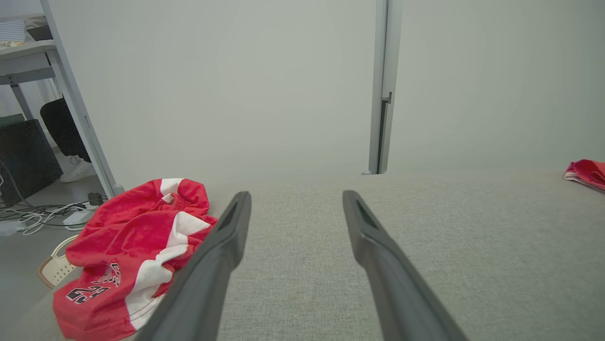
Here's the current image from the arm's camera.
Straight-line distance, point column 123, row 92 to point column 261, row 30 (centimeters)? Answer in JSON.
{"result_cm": 50.2}
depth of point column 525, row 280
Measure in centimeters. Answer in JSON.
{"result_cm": 22.2}
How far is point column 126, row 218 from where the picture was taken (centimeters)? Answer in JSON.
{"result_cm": 35.8}
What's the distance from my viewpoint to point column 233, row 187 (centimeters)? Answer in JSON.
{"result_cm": 50.0}
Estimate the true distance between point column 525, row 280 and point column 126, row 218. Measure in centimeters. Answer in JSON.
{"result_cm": 52.3}
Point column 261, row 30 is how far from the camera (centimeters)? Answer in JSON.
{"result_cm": 65.7}
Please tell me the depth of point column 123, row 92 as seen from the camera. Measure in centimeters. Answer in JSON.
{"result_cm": 74.3}
